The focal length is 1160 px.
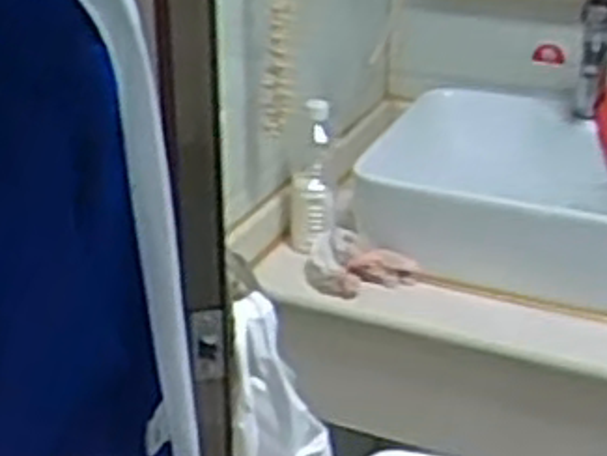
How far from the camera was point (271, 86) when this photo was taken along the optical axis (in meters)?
1.53

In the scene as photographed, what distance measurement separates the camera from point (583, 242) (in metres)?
1.51

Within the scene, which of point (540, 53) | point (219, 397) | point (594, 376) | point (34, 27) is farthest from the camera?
point (540, 53)

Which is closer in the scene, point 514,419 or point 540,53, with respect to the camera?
point 514,419

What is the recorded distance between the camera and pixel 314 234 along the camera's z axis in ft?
5.43

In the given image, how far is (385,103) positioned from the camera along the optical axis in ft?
6.63

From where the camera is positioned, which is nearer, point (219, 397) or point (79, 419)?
point (79, 419)

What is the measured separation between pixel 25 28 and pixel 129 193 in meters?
0.09

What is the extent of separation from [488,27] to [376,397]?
2.628 feet

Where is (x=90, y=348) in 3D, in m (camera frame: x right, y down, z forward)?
(-0.091, 0.051, 0.489)

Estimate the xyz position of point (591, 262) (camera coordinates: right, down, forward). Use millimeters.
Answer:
(365, 44, 1506)

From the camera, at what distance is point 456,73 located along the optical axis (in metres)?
2.01

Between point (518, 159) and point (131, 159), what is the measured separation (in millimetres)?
1275

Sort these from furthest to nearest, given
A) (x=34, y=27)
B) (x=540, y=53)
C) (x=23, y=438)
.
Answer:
(x=540, y=53), (x=23, y=438), (x=34, y=27)

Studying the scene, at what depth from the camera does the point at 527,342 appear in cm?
149.5

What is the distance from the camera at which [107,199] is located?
0.47 meters

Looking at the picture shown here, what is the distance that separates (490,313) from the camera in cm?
152.7

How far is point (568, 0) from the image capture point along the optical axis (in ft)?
6.94

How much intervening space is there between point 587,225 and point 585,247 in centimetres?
2.9

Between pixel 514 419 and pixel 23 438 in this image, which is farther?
pixel 514 419

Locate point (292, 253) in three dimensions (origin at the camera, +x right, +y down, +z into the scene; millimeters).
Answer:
(-16, 35, 1637)

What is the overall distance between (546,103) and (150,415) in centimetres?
145.1

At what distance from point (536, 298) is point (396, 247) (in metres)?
0.19
